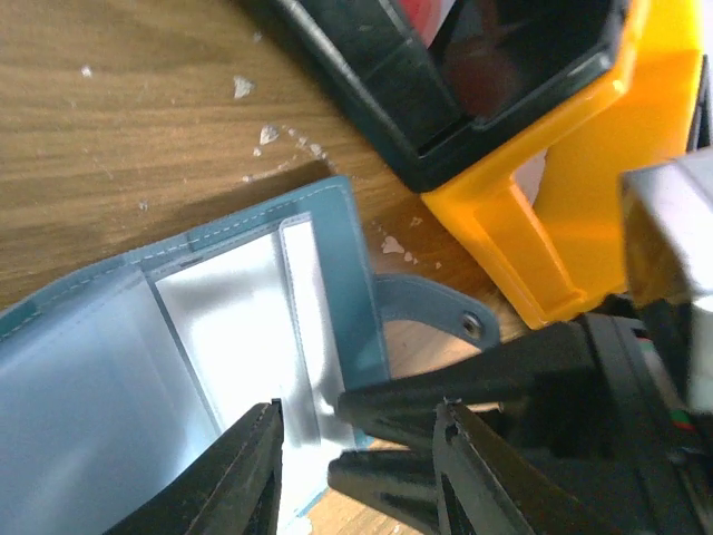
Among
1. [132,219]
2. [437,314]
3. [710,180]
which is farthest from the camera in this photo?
[437,314]

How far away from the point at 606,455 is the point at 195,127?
0.142 meters

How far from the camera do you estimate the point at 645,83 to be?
0.245 m

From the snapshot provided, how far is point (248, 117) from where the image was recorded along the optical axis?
0.129 m

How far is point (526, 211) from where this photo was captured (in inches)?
6.47

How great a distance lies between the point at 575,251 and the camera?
0.222m

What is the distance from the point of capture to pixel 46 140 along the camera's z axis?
9.4cm

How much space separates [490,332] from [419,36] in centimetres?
9.0

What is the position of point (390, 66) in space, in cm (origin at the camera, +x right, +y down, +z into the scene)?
(0.9, -5.5, 11.5)

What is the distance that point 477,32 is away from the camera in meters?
0.161

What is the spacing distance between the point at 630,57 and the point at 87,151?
5.93 inches

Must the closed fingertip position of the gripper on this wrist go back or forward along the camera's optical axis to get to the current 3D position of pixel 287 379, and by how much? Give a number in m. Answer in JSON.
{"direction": "forward", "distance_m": 0.044}

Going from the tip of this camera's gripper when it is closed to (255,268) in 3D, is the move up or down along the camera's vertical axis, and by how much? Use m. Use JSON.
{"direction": "up", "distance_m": 0.035}

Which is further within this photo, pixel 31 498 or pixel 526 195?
pixel 526 195

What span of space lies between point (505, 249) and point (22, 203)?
0.154 m

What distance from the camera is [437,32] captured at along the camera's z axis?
16.3 cm

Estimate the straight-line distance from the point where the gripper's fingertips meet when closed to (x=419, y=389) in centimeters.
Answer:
4.4

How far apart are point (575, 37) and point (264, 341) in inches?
5.03

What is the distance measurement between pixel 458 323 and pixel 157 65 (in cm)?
11.8

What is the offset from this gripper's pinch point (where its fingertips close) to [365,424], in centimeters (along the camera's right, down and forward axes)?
(0.3, 1.8, 5.4)

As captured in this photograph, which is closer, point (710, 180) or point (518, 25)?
point (710, 180)

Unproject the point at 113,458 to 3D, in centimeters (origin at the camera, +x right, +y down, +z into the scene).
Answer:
(-5.5, 4.2, 9.9)

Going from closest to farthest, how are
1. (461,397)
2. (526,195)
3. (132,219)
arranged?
(132,219) → (461,397) → (526,195)

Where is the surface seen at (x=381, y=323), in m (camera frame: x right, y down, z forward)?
(0.010, 0.020, 0.167)

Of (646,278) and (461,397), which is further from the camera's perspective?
(461,397)

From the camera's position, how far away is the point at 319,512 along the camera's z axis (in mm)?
160

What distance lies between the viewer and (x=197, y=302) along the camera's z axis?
0.376ft
